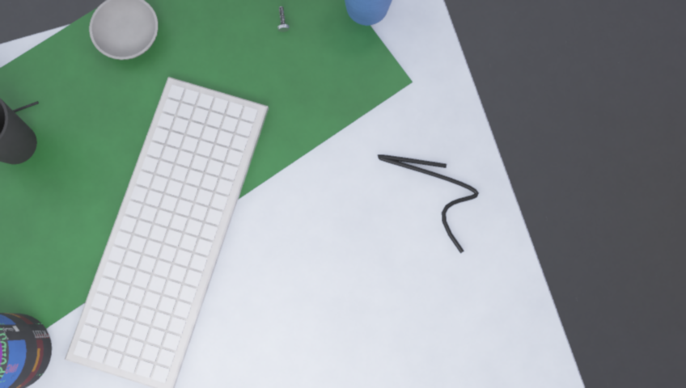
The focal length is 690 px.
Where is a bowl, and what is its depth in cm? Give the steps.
Position in the image: (124, 28)
Edge pixels: (90, 29), (157, 29)
Span in pixels = 157 − 90 = 67 px
Real span ≈ 8.2 cm
Distance = focal length × real span / span in pixels = 690 × 8.2 / 67 = 84.4 cm
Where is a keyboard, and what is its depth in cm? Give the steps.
Position in the image: (167, 235)
Edge pixels: (118, 376), (215, 90)
Span in pixels = √((215 − 118)² + (376 − 90)²) = 302 px
Real span ≈ 35.6 cm
Distance = focal length × real span / span in pixels = 690 × 35.6 / 302 = 81.3 cm
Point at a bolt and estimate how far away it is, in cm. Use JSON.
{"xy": [283, 25], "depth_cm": 87.4}
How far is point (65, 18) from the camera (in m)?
1.798
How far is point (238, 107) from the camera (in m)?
0.851
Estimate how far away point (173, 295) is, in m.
0.809
